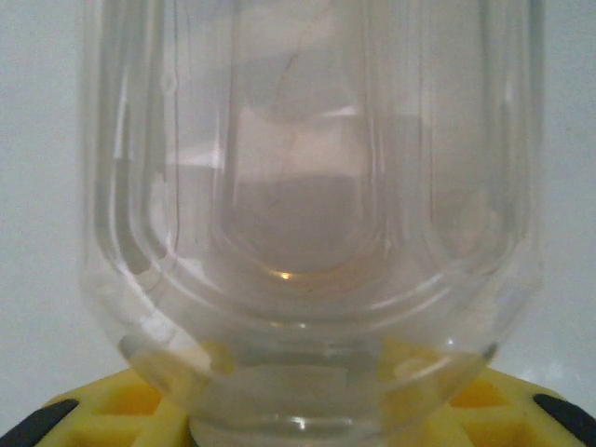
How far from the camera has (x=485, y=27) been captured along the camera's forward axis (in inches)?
3.85

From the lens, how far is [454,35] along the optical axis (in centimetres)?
9.8

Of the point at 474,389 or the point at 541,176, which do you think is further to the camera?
the point at 541,176

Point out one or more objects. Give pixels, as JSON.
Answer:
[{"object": "clear plastic bottle", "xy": [307, 233]}]

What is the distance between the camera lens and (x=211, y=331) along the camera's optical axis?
10.0 centimetres

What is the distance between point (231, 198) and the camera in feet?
0.328

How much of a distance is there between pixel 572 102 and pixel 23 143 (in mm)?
148

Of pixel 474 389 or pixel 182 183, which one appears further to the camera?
pixel 182 183

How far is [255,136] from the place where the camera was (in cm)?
9.9

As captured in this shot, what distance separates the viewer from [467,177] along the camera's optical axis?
0.099 meters

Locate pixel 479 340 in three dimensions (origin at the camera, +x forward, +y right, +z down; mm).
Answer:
(98, 49, 32)

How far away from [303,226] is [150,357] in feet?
0.176

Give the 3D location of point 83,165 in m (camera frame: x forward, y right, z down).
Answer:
(0.099, -0.059, -0.016)

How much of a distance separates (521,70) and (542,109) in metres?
0.012

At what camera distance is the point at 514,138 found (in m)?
0.098

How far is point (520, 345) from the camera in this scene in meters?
0.097

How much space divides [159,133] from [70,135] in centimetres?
2.4
